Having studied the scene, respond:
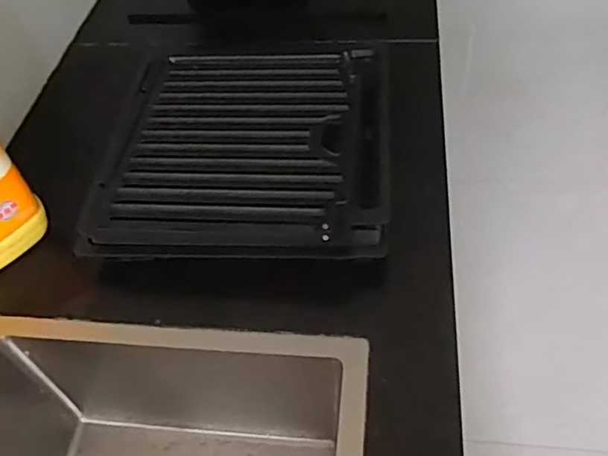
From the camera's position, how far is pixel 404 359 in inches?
20.92

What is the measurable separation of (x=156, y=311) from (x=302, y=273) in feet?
0.592

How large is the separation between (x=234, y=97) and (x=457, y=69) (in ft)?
6.901

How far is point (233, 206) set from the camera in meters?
0.611

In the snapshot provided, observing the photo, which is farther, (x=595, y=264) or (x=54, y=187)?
(x=595, y=264)

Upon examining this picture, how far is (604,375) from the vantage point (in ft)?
4.299

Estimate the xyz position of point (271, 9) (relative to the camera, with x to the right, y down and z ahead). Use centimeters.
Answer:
(-5.3, -35.6, 93.2)

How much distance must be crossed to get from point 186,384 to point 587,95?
6.871 feet

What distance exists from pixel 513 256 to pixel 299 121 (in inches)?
43.92

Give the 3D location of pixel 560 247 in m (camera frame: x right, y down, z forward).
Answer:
(0.717, 0.053, 1.599)

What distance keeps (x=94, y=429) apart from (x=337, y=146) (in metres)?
0.466

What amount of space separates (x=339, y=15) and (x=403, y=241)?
1.510 ft

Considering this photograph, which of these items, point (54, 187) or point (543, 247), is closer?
point (54, 187)

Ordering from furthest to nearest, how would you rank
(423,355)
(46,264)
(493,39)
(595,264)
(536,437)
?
1. (493,39)
2. (595,264)
3. (536,437)
4. (46,264)
5. (423,355)

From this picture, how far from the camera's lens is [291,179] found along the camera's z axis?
24.55 inches

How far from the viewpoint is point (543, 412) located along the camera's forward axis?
4.332ft

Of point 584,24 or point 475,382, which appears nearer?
point 475,382

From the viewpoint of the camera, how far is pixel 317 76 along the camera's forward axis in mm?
728

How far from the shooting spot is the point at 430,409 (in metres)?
0.500

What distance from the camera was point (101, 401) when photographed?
2.353 feet

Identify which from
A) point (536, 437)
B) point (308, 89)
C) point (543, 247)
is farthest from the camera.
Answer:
point (543, 247)

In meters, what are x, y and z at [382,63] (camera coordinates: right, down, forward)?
(0.098, -0.204, 0.710)

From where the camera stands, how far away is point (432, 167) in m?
0.657
